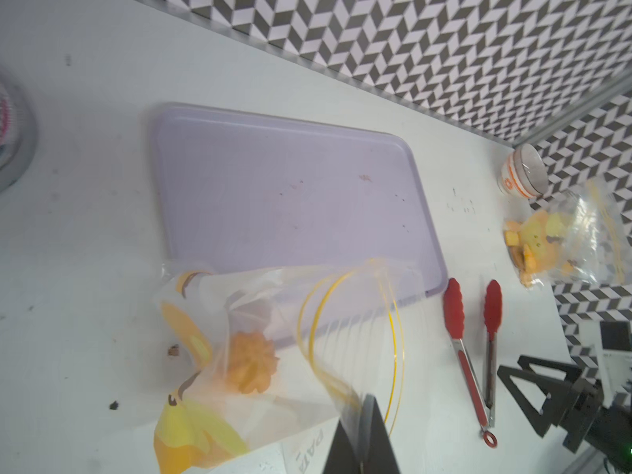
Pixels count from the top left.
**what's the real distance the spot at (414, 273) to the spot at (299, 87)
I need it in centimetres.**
33.1 centimetres

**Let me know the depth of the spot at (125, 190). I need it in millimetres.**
286 millimetres

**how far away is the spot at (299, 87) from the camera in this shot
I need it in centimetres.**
42.4 centimetres

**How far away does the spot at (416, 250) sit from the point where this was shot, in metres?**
0.442 metres

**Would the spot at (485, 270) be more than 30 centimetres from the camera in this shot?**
yep

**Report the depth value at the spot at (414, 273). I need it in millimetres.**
423 millimetres

